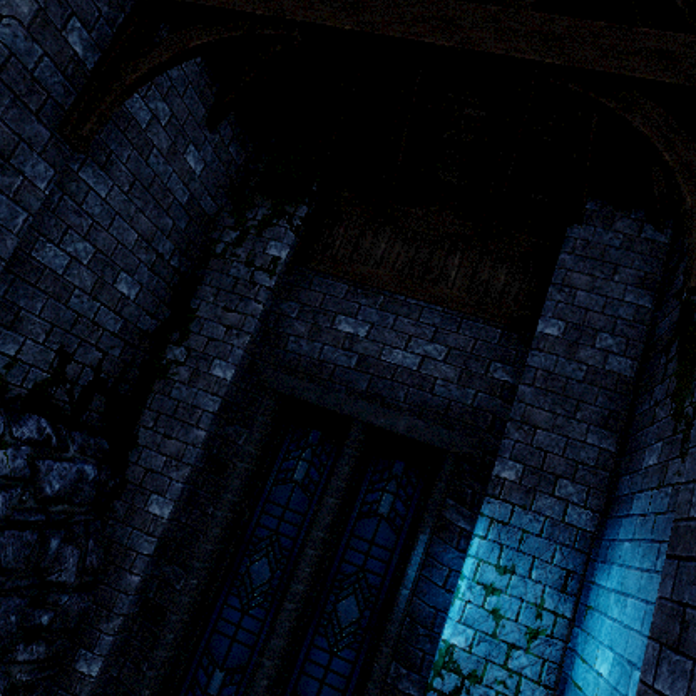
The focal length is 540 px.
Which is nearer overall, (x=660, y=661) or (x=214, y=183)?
(x=660, y=661)

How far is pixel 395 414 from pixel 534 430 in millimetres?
1352

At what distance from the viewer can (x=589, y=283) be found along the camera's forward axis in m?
5.33

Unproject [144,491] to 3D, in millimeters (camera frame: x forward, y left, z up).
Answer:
(5444, 2026, -1444)

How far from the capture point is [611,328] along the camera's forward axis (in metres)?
5.14

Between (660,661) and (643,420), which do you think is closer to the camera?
(660,661)

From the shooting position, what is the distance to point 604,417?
488cm

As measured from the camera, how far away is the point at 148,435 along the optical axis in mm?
5636

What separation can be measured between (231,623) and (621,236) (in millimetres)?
5645

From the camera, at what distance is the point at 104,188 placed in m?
4.84

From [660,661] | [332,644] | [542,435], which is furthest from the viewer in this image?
[332,644]

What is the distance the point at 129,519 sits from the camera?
5.38 meters

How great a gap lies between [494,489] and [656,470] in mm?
1415

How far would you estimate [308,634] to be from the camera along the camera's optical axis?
5.32 m

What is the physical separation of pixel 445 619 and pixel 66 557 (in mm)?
3505

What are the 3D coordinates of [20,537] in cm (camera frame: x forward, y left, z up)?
(449, 268, -157)

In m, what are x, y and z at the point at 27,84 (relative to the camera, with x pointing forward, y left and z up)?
(3.63, 2.08, 1.72)

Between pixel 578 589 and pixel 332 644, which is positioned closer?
pixel 578 589

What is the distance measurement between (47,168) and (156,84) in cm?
163

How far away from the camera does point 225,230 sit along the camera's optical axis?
6.32 meters

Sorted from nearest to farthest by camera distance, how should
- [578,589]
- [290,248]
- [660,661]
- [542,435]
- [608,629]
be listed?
[660,661] < [608,629] < [578,589] < [542,435] < [290,248]

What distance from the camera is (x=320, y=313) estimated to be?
6.07 meters

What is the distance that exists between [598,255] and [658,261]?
0.58m
